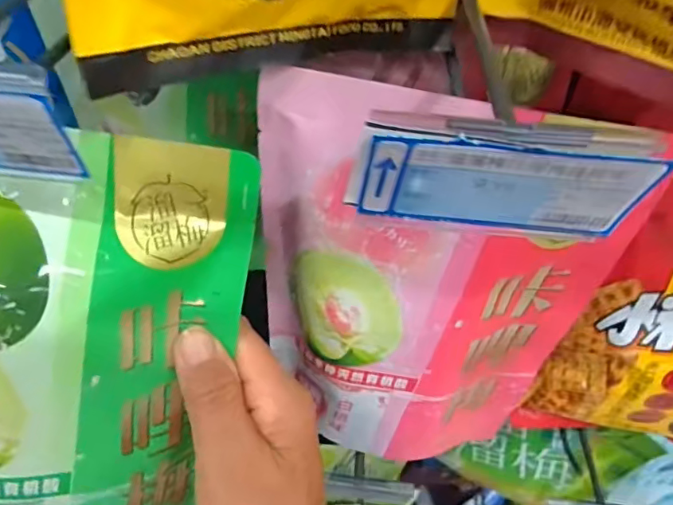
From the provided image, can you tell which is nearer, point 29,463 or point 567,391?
point 29,463

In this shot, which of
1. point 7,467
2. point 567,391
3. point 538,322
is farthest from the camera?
point 567,391

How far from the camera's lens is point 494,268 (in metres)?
0.250

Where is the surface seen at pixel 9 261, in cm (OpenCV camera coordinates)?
(-13.2, 0.4, 21.1)

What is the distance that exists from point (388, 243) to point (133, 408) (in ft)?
0.471

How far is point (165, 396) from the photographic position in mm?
252

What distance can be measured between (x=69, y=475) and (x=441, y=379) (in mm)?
196

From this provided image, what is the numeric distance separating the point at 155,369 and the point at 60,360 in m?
0.040

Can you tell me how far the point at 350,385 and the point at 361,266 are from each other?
8.8 cm

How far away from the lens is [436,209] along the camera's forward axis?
0.562ft

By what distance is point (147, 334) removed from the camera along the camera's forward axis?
0.237 metres

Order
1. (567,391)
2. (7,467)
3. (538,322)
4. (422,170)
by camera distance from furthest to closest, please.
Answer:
1. (567,391)
2. (538,322)
3. (7,467)
4. (422,170)

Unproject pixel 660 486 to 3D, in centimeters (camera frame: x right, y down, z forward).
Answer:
(34.8, 25.1, 57.0)

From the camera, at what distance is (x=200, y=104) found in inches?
13.63

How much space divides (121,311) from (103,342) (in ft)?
0.052

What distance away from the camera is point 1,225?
208 millimetres

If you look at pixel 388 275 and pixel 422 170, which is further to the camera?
pixel 388 275

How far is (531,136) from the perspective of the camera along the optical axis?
146 mm

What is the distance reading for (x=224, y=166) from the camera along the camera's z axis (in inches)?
8.49

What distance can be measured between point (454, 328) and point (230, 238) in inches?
4.91

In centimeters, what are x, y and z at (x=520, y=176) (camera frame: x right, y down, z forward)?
(5.4, -2.2, 15.5)

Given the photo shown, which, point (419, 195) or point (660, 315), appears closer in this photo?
point (419, 195)

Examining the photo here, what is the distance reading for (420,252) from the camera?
25.8 cm
